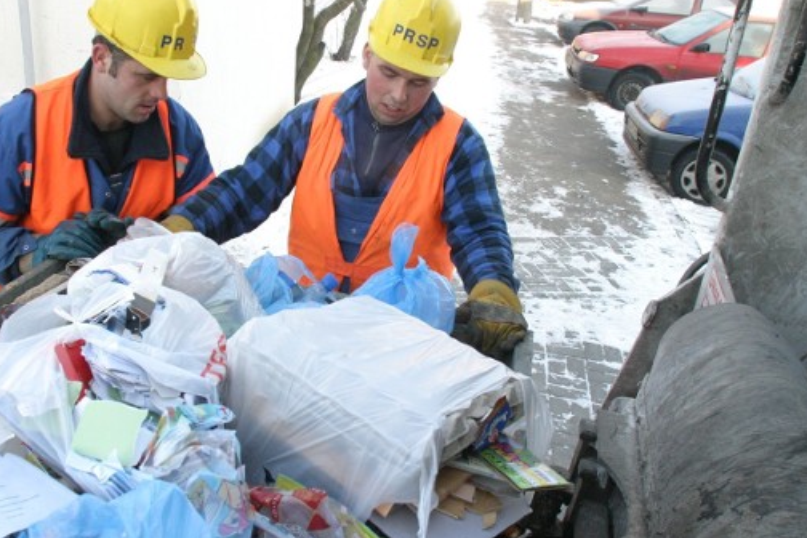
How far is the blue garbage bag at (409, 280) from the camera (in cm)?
207.4
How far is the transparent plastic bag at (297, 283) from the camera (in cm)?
222.5
